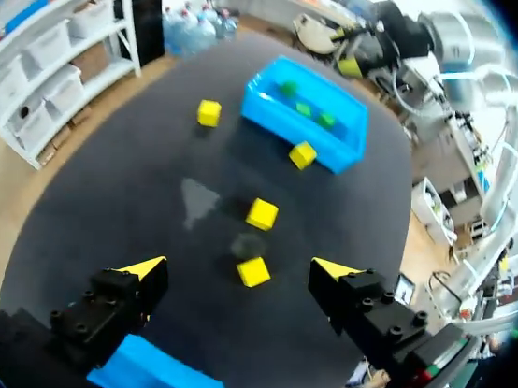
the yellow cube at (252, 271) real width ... 34 millimeters.
